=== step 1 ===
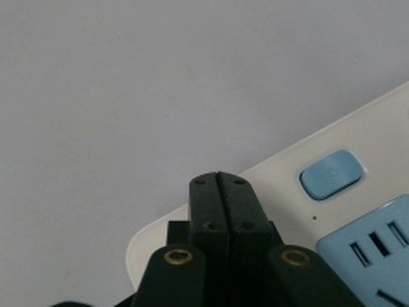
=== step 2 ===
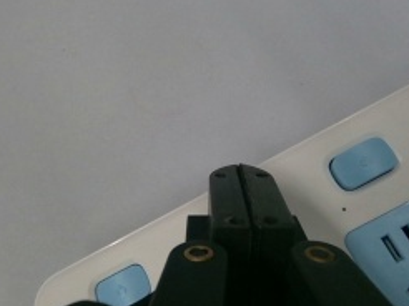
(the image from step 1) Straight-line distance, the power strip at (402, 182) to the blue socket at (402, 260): 24 mm.
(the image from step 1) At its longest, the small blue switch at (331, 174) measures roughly 18 mm.
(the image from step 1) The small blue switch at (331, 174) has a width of 12 mm.
